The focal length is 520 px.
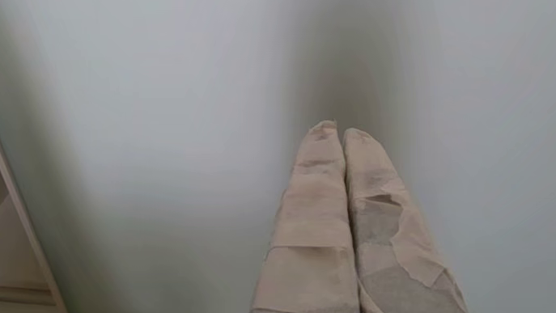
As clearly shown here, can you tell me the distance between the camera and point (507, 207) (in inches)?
23.11

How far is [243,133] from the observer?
1.825ft

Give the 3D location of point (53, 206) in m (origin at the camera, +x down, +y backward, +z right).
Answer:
(0.062, -0.643, -0.274)

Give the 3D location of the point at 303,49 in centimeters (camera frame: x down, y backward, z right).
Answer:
(-9.9, -49.1, 2.5)

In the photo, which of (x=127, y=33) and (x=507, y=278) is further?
(x=507, y=278)

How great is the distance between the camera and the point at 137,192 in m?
0.619

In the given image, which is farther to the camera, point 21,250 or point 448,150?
point 21,250

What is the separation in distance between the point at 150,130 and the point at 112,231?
17.6 cm

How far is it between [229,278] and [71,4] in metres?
0.400

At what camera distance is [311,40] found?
0.484m

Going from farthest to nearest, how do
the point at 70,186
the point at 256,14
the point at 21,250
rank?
the point at 21,250, the point at 70,186, the point at 256,14

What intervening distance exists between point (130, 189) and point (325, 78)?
0.886ft

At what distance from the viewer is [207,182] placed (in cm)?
60.3

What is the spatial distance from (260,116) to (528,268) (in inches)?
15.61

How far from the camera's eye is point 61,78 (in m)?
0.530

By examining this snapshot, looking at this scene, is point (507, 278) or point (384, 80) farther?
point (507, 278)

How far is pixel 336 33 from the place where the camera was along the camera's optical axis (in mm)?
478

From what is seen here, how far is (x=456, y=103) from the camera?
51.5 cm

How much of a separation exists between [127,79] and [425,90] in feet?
0.962

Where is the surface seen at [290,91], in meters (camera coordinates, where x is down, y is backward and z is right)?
(-0.064, -0.520, 0.013)

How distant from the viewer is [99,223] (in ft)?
2.157

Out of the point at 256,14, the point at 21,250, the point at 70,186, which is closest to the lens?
the point at 256,14

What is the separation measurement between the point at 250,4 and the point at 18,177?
352mm
